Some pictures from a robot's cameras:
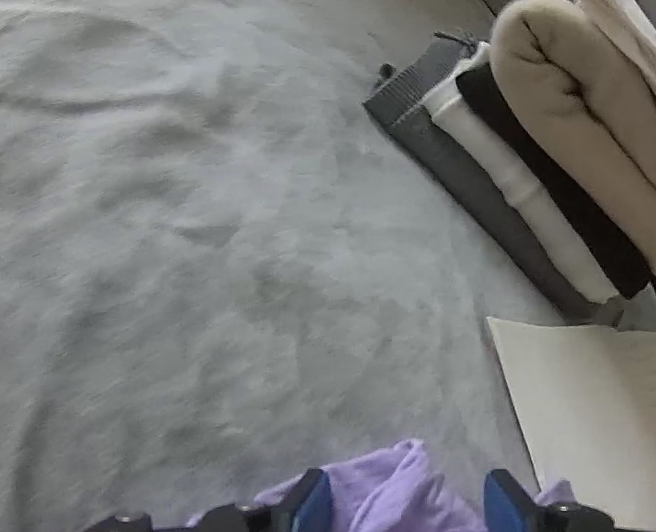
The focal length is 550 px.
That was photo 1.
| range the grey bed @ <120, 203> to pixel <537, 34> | 21 cm |
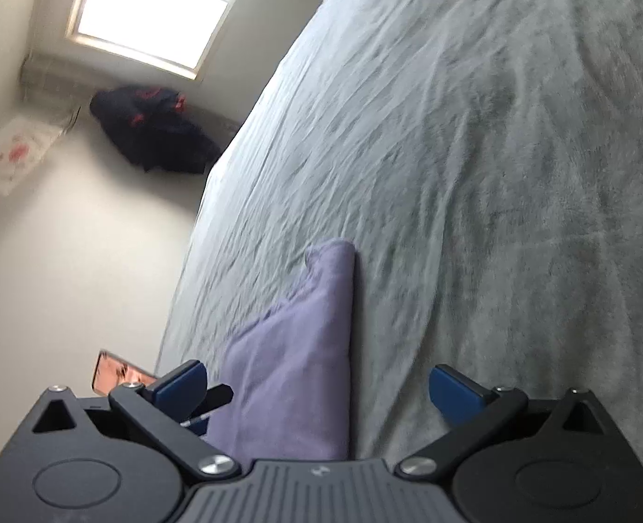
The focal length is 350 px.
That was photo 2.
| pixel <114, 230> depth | 206 cm |
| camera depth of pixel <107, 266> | 191 cm |
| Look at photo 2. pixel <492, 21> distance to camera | 18 cm |
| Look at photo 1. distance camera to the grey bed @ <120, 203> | 18 cm |
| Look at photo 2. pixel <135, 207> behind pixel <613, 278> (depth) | 216 cm |
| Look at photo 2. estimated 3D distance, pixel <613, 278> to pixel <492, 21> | 21 cm |
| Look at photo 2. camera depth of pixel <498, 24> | 18 cm |
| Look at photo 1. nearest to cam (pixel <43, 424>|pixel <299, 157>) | Pixel <43, 424> |
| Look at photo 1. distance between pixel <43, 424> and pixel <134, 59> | 17 cm |
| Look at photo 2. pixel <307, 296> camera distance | 27 cm |
